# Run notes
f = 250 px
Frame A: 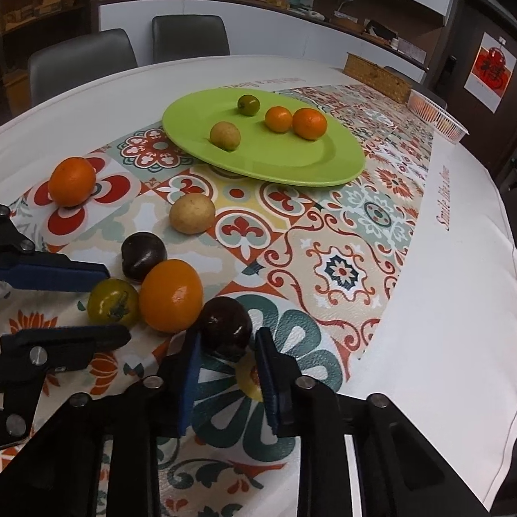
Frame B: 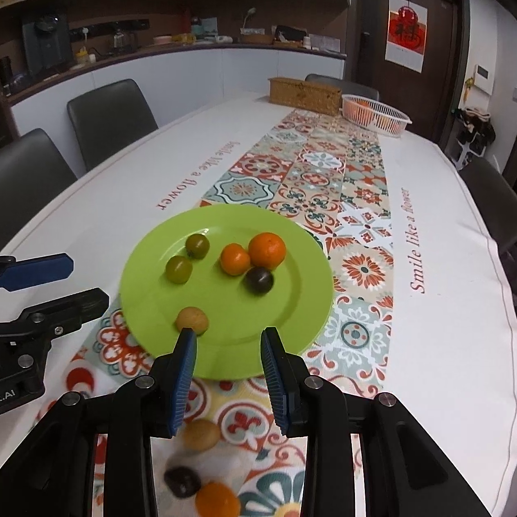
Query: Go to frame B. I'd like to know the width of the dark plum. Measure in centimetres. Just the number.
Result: 2.8
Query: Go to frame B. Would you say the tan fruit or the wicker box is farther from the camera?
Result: wicker box
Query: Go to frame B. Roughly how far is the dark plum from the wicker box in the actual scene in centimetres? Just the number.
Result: 80.3
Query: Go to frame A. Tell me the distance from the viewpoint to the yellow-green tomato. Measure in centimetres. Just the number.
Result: 11.2
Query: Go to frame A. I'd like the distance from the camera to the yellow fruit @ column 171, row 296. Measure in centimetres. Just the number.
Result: 11.4
